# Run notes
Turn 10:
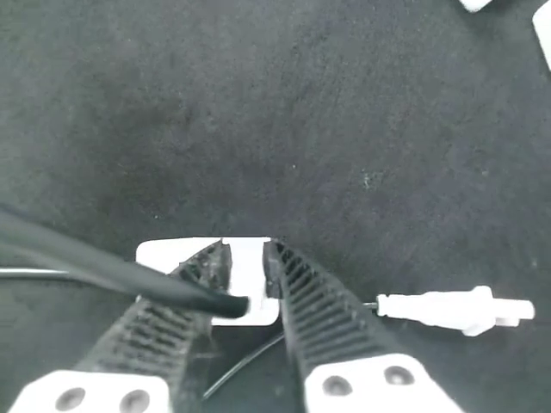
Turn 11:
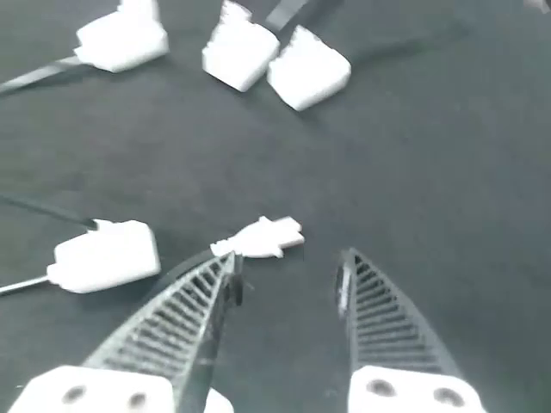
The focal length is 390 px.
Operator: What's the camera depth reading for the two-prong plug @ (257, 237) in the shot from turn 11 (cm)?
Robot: 24.1 cm
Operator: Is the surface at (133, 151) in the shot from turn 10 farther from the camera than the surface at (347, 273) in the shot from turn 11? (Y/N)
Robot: Y
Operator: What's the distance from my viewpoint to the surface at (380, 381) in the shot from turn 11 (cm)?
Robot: 7.6 cm
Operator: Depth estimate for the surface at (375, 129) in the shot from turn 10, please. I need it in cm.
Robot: 16.1 cm
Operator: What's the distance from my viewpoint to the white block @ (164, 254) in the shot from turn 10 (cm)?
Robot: 14.6 cm
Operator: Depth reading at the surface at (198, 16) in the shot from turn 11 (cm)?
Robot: 30.1 cm
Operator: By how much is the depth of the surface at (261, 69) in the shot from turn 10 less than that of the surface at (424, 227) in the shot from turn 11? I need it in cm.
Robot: 9.2 cm
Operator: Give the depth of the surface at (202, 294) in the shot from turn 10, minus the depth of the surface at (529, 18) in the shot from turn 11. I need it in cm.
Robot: -23.1 cm
